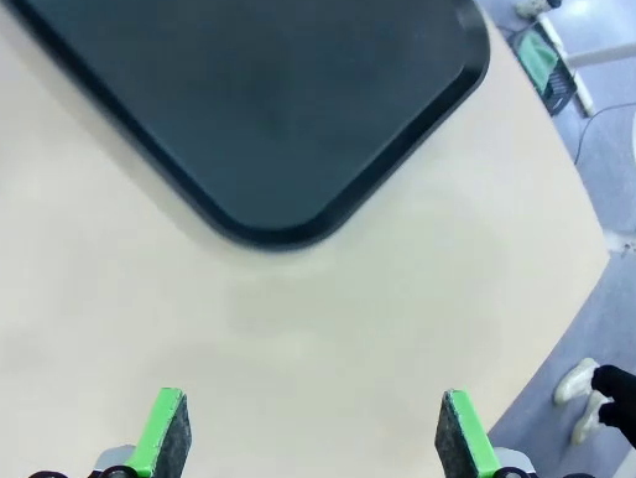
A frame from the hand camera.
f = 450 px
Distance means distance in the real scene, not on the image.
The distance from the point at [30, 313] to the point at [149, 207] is 9.9 centimetres.
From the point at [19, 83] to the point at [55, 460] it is 24.2 centimetres.
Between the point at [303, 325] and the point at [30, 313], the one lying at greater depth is the point at [303, 325].
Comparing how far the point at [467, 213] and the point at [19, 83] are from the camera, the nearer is the point at [19, 83].
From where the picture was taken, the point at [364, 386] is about 31.5 centimetres away.
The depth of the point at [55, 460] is 23.6 centimetres.
